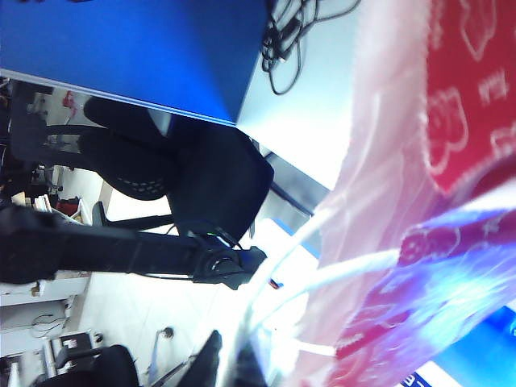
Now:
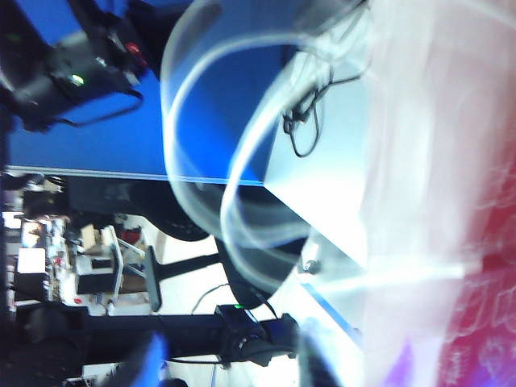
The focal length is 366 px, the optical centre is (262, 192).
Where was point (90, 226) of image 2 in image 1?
[22, 194]
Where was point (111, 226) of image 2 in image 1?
[45, 195]
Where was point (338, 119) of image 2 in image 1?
[321, 55]
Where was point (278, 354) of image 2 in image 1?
[246, 281]
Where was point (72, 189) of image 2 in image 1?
[14, 134]
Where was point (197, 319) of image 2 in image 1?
[172, 239]
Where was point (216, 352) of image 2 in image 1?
[188, 273]
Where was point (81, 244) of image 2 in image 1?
hidden
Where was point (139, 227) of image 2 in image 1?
[76, 198]
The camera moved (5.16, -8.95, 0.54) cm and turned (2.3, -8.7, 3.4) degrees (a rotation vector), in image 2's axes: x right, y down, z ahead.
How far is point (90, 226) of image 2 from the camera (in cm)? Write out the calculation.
In image 1: (22, 194)
Lens distortion: small
With the camera's turn undone = (22, 194) rotated by (-2.3, 8.7, -3.4) degrees = (95, 220)
Disparity in y = 220 - 226 = -6 px, too small to triangulate
Estimated depth: about 440.9 cm
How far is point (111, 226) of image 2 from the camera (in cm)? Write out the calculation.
In image 1: (45, 195)
Lens distortion: small
With the camera's turn undone = (45, 195) rotated by (-2.3, 8.7, -3.4) degrees = (115, 219)
Disparity in y = 219 - 226 = -7 px, too small to triangulate
Estimated depth: about 435.3 cm
